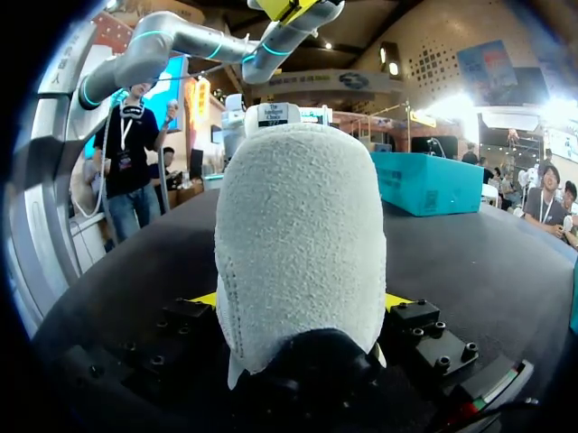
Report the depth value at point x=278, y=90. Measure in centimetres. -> 535.0
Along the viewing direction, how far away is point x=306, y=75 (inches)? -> 198.0
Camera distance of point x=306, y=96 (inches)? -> 218.4
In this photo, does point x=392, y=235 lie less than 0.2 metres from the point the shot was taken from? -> no
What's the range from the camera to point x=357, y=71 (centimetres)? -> 471.8
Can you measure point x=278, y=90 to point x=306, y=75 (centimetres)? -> 111.0
